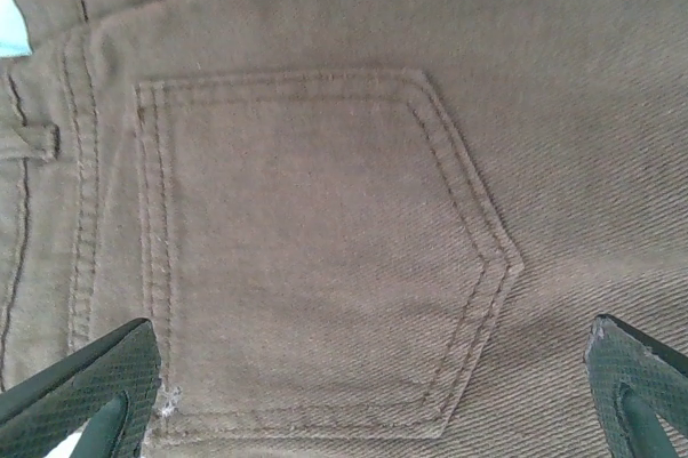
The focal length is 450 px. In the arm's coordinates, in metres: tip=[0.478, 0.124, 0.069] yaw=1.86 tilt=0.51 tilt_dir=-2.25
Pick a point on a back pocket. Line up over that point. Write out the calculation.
Back pocket: at (309, 251)
Where the gripper would land: (425, 275)
Error right in the image ≈ -0.040 m
Error up in the image ≈ 0.008 m
Image right, in the arm's axes = (cos(yaw), sin(yaw)) = (cos(1.86), sin(1.86)) = (-0.285, 0.958)
Image up, in the arm's axes = (-sin(yaw), cos(yaw)) = (-0.958, -0.285)
Move = error right * image right + error up * image up = -0.040 * (-0.285, 0.958) + 0.008 * (-0.958, -0.285) = (0.004, -0.041) m
New position = tip + move = (0.478, 0.124) + (0.004, -0.041) = (0.482, 0.083) m
Distance to move = sqrt(0.004^2 + (-0.041)^2) = 0.041 m
Lined up before the move (within 0.02 m)? 0.041 >= 0.02, so no
